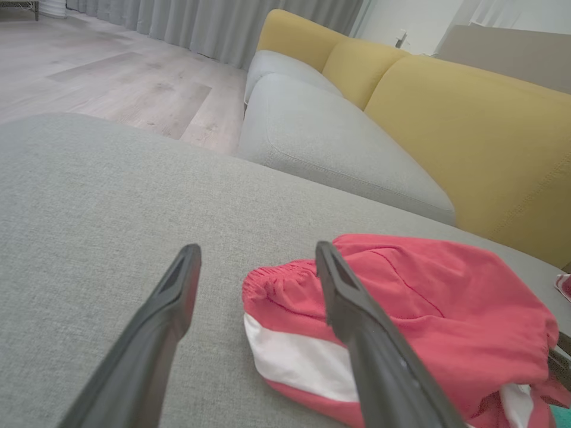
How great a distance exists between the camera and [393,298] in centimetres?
22.3

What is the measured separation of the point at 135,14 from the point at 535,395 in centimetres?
405.2

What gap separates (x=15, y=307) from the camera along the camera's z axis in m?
0.153

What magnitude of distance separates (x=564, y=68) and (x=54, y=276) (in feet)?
4.822

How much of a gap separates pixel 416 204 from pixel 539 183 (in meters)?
0.268

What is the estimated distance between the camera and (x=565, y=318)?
39.9cm

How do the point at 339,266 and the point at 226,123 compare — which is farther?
the point at 226,123

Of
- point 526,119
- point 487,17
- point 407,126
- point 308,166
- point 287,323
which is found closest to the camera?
point 287,323

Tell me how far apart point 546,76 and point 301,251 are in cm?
129.7

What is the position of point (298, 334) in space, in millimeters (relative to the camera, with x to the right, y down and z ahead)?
(9, 81, 193)

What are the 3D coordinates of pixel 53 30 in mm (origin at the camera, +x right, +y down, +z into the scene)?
(-1741, -1397, 2014)

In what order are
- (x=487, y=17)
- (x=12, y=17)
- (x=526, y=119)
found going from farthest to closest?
(x=12, y=17) → (x=487, y=17) → (x=526, y=119)

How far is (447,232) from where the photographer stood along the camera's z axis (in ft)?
1.637

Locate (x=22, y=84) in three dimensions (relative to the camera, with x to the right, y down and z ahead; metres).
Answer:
(-1.164, -0.584, 1.165)

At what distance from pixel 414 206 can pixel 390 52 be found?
1.283 metres

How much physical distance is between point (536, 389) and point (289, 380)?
0.202 m

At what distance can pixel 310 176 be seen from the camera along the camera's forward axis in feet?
2.204

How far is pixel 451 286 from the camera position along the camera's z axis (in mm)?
250

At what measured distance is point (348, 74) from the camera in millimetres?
2053

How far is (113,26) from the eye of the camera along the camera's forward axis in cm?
294.1

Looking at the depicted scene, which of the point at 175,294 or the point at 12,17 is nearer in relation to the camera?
the point at 175,294

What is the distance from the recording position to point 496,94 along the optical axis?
883 millimetres

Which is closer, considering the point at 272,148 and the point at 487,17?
the point at 272,148
